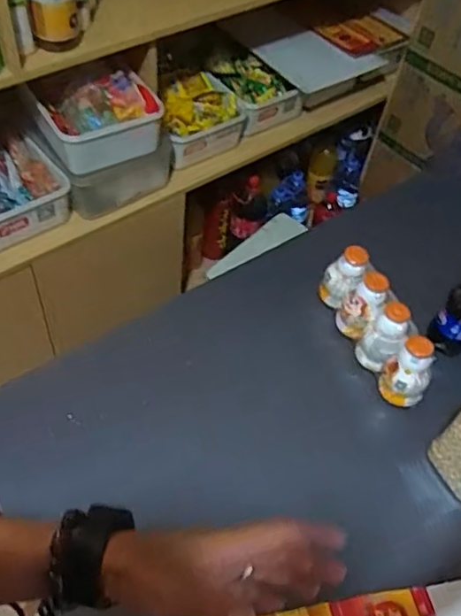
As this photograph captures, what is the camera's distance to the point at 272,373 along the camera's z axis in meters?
0.84

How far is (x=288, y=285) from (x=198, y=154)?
62.3cm

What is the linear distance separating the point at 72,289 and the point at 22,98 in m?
0.42

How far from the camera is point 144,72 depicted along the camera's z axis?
1290 millimetres

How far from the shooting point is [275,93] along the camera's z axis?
146.4 centimetres

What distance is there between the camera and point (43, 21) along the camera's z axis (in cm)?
102.0

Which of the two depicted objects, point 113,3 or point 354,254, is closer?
point 354,254

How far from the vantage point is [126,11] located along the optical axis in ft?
3.70

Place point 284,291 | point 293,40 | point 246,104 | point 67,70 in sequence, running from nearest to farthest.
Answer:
1. point 284,291
2. point 67,70
3. point 246,104
4. point 293,40

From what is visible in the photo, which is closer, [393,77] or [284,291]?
[284,291]

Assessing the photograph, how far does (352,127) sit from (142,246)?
31.62 inches

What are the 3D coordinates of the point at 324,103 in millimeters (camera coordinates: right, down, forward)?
(245, -535, 1562)

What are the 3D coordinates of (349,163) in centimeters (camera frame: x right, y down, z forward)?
(37.0, -44.8, 184.6)

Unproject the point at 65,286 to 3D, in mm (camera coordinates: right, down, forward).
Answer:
(-379, -49, 1319)

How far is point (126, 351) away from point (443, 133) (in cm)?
116.3

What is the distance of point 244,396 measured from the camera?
2.694ft

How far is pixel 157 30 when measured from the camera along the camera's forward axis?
1134 mm

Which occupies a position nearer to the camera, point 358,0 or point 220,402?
point 220,402

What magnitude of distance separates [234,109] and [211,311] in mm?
714

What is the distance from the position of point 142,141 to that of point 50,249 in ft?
0.98

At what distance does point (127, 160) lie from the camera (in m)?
1.19

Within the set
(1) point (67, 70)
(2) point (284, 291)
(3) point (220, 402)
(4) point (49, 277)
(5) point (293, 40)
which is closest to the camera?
(3) point (220, 402)

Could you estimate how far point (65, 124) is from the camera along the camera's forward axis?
114.8 cm
